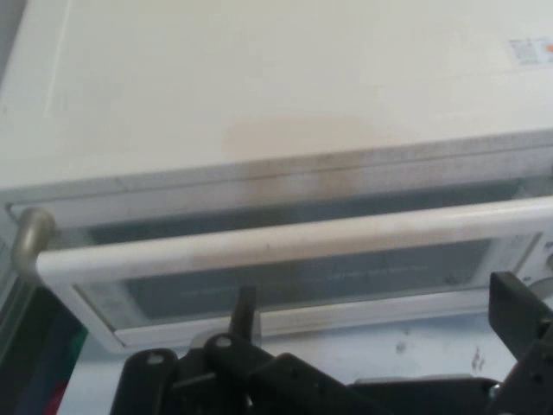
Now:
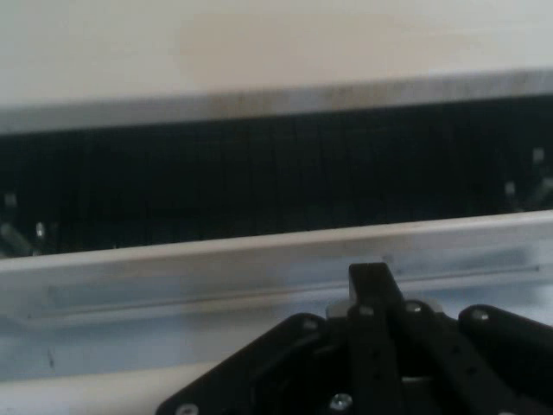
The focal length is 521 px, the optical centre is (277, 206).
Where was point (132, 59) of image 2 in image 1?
[207, 154]
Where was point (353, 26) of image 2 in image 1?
[334, 130]
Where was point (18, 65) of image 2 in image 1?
[144, 160]
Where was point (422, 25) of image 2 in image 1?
[374, 128]
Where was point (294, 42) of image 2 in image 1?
[299, 141]
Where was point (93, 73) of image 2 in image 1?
[186, 162]
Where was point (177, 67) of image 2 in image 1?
[233, 158]
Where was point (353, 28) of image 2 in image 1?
[334, 132]
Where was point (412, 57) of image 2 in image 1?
[368, 147]
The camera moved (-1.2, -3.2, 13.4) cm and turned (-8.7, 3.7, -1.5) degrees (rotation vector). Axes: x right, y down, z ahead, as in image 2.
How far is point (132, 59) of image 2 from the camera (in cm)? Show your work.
Same point in image 1: (207, 154)
Lens distortion: small
With the camera's turn undone = (207, 154) rotated by (8.7, -3.7, 1.5) degrees = (172, 69)
Disparity in x = 172 - 132 = 40 px
Pixels from centre = 172 - 277 = -105 px
Depth = (focal length · move right - pixels from centre · move ahead) / disparity = (521 · (-1.2) - (-105) · 13.4) / 40 = (-625.2 - (-1407)) / 40 = 781.8 / 40 = 19.5 cm
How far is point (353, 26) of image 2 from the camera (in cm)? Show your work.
Same point in image 1: (334, 130)
Lens distortion: small
With the camera's turn undone = (334, 130) rotated by (8.7, -3.7, 1.5) degrees = (305, 48)
Disparity in x = 305 - 353 = -48 px
Pixels from centre = 305 - 277 = 28 px
Depth = (focal length · move right - pixels from centre · move ahead) / disparity = (521 · (-1.2) - 28 · 13.4) / (-48) = (-625.2 - 375.2) / (-48) = -1000.4 / (-48) = 20.8 cm
